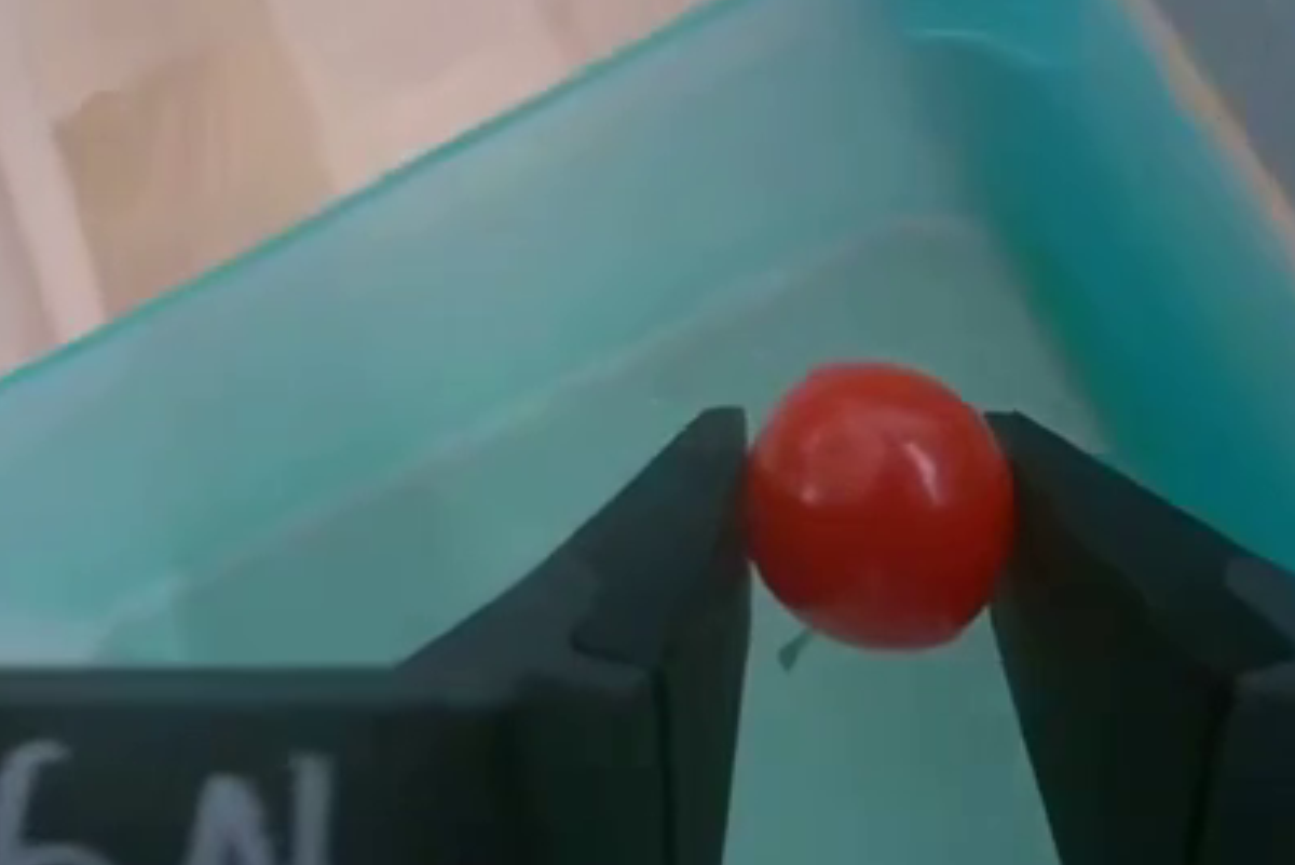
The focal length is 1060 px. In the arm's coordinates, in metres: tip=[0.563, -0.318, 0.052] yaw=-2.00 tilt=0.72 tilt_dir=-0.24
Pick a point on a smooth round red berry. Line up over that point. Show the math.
Smooth round red berry: pixel (882, 500)
Spot straight below the gripper: (851, 489)
Offset right in the picture ≈ 0.003 m
Offset up in the picture ≈ -0.005 m
Picture right, in the arm's axes = (cos(yaw), sin(yaw)) = (cos(-2.00), sin(-2.00)) = (-0.416, -0.909)
Picture up, in the arm's axes = (-sin(yaw), cos(yaw)) = (0.909, -0.416)
Move = offset right * picture right + offset up * picture up = 0.003 * (-0.416, -0.909) + (-0.005) * (0.909, -0.416) = (-0.006, -0.001) m
New position = tip + move = (0.563, -0.318) + (-0.006, -0.001) = (0.557, -0.319) m
Length of the move = sqrt((-0.006)^2 + (-0.001)^2) = 0.006 m
Already lined up (within 0.02 m)? 0.006 < 0.02, so yes
